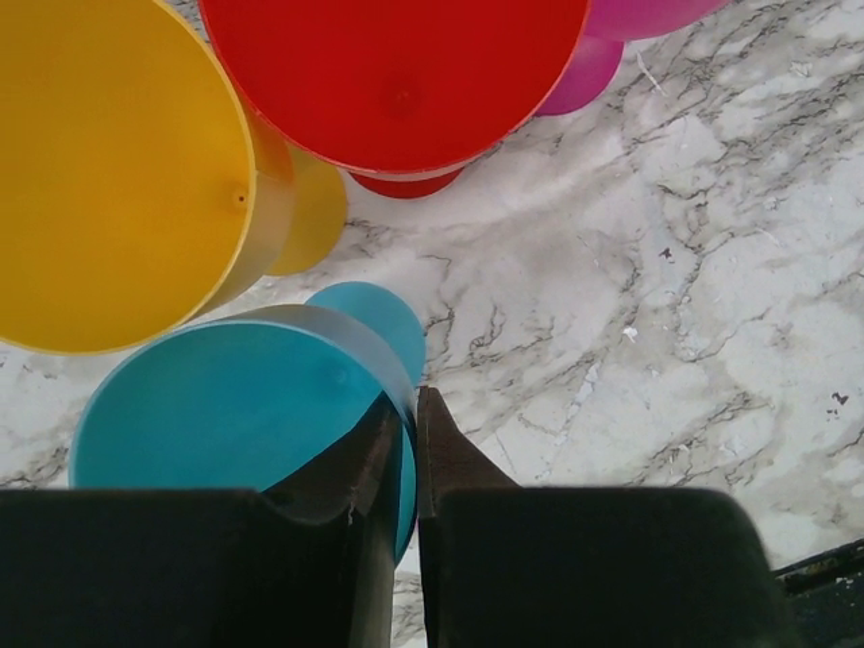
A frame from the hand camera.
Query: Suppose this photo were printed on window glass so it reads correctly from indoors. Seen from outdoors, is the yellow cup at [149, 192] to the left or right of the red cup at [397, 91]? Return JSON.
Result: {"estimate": "right"}
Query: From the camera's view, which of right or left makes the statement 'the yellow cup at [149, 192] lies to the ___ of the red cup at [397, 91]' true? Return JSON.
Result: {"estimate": "left"}
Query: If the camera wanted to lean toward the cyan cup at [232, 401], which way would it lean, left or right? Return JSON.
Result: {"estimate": "left"}
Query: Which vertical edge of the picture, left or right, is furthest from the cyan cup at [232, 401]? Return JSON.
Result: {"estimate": "right"}
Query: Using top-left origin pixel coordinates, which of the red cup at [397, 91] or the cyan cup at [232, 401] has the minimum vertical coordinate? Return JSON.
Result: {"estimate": "the red cup"}
